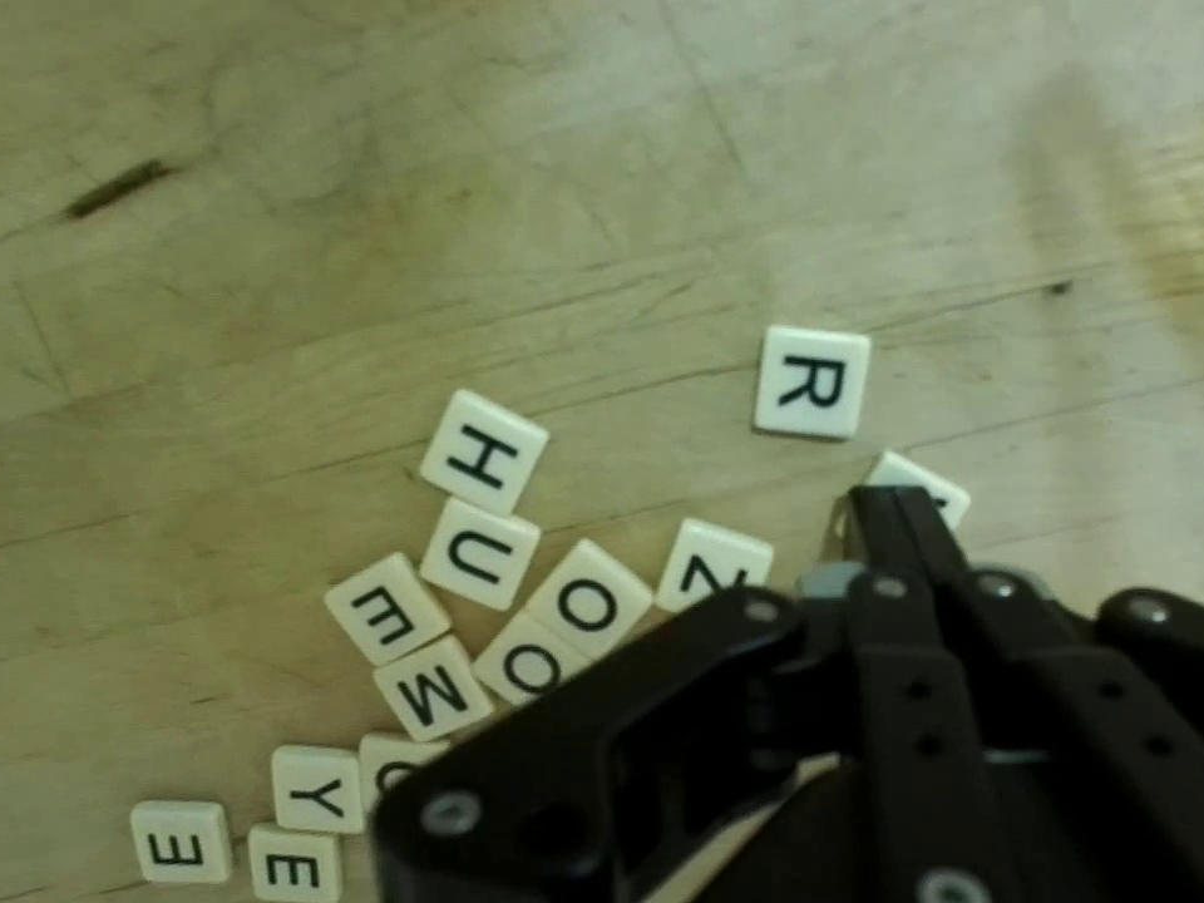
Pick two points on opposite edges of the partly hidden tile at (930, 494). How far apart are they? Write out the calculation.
Actual size: about 2.0 cm
Edges: (876, 464), (965, 515)
Apparent size = sqrt((965 - 876)^2 + (515 - 464)^2) = 103 px
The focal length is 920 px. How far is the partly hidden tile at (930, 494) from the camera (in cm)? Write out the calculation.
Distance from the camera = focal length * actual size / apparent size = 920 * 2.0 / 103 = 17.9 cm
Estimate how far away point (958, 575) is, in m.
0.132
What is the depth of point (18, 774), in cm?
20.2
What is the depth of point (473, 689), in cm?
18.6
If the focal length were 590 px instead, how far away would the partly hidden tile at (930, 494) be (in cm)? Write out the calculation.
Distance from the camera = focal length * actual size / apparent size = 590 * 2.0 / 103 = 11.5 cm
